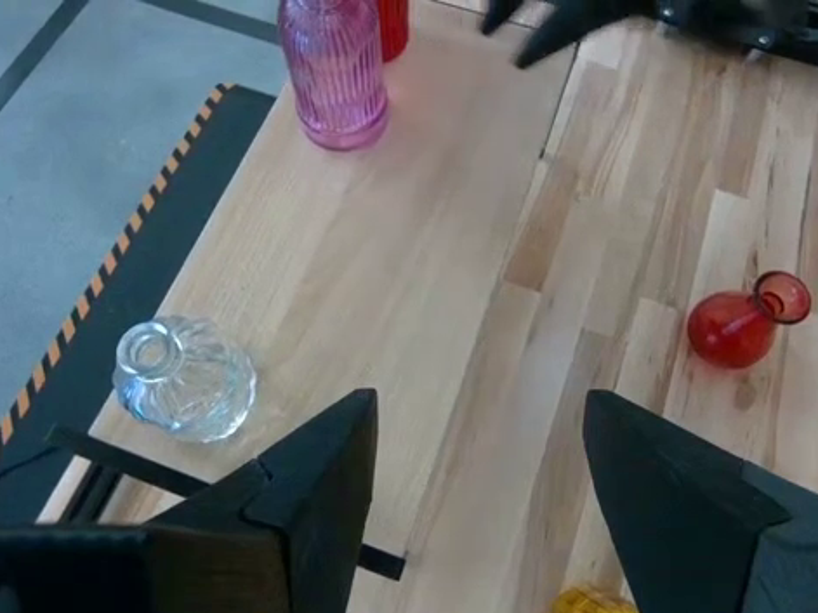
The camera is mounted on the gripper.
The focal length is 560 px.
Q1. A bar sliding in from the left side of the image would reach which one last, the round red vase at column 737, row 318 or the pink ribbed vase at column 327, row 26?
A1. the round red vase

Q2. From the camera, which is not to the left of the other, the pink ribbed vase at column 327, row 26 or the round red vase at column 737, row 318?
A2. the round red vase

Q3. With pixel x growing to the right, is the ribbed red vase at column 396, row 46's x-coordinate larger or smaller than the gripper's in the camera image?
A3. smaller

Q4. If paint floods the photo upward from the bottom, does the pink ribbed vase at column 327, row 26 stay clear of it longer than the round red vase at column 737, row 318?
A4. yes

